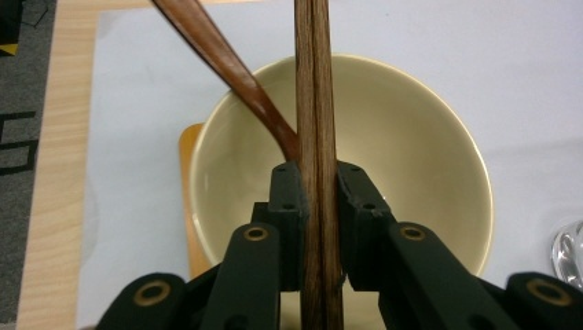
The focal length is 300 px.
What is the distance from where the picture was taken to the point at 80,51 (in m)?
0.236

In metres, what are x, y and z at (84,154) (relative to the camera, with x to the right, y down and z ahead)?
(-0.142, -0.008, 0.204)

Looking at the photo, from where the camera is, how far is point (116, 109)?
0.197 m

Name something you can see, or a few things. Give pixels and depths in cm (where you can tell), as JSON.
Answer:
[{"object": "orange mat", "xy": [187, 179]}, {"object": "brown spoon", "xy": [227, 58], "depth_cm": 12.0}, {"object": "bowl", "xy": [425, 158], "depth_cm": 14.8}]

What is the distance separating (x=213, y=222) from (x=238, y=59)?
67 mm

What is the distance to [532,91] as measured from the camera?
0.233 metres

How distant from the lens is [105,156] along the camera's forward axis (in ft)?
0.605

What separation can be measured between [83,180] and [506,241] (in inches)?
10.85

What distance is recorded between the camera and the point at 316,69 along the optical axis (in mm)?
106

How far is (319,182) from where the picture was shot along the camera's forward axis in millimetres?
97

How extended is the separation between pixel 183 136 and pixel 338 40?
0.142m

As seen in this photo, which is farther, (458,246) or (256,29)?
(256,29)

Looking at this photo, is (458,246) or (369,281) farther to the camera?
(458,246)

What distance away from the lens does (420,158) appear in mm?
151

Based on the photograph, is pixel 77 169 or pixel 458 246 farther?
pixel 77 169

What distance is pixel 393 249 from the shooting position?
0.223ft

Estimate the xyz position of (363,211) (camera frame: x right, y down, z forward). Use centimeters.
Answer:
(1.9, 1.2, 7.7)

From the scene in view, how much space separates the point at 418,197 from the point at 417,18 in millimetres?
179
